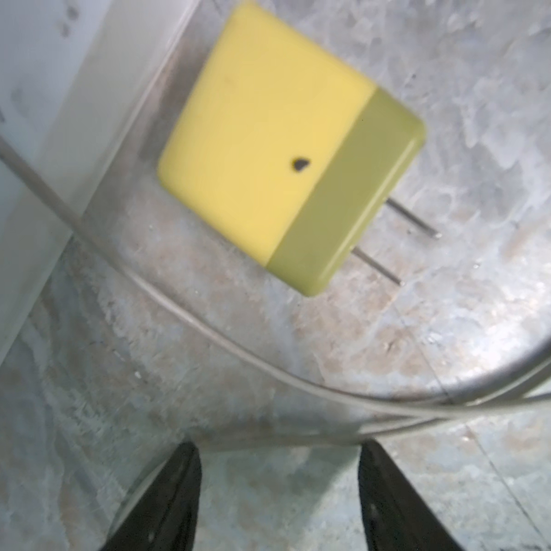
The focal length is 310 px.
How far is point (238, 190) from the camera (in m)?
0.070
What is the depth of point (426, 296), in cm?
9.3
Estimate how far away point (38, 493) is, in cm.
13.3
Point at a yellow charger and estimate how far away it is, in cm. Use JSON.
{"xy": [272, 157], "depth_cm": 6.7}
